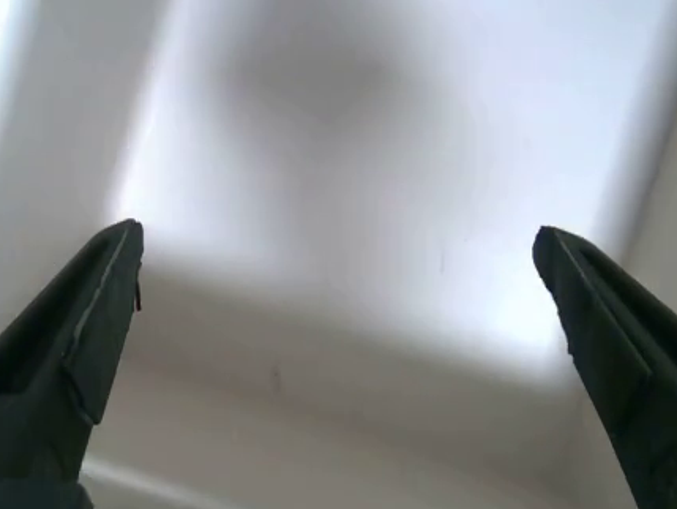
> Tell me the distance from the viewpoint to the point at (524, 410). Answer in a sentence.
That's 35.7 centimetres.
> How long would a straight line from the point at (524, 410) to the point at (286, 7) be? Tell me briefly.
roughly 30.8 centimetres
> The point at (347, 117) is how far from the camera? Answer in a sentence.
I'd say 34.4 centimetres.
> What's the camera depth reading for the point at (286, 7)? Tell me briefly.
Estimated at 33.7 centimetres.
